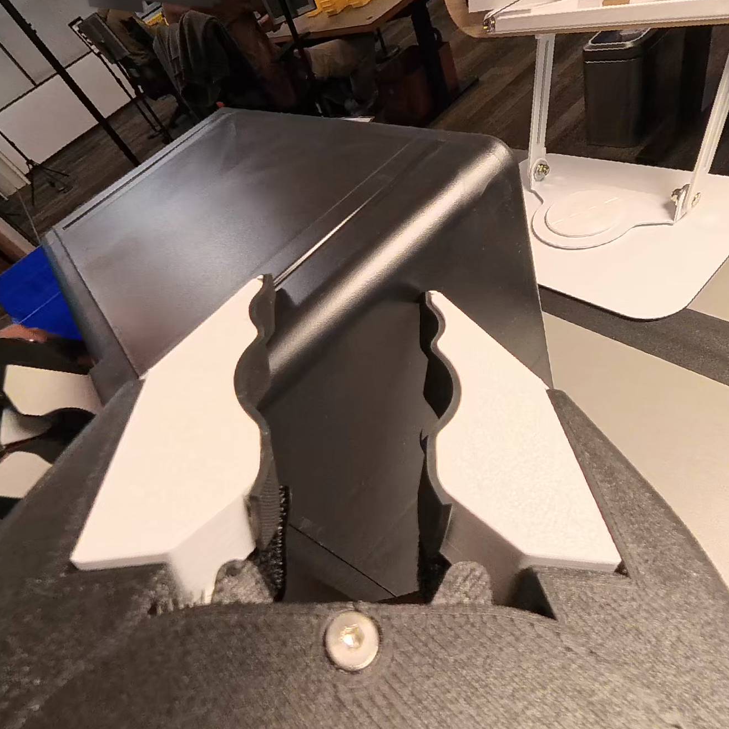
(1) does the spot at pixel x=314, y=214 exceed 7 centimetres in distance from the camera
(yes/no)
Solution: yes
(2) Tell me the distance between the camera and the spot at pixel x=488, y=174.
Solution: 15.2 centimetres
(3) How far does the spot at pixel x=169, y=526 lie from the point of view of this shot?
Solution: 6.7 centimetres
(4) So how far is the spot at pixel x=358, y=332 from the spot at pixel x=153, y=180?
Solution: 20.6 centimetres
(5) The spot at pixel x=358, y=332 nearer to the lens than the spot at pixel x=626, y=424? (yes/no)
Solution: yes
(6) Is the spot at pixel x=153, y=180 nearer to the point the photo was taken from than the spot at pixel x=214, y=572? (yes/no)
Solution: no
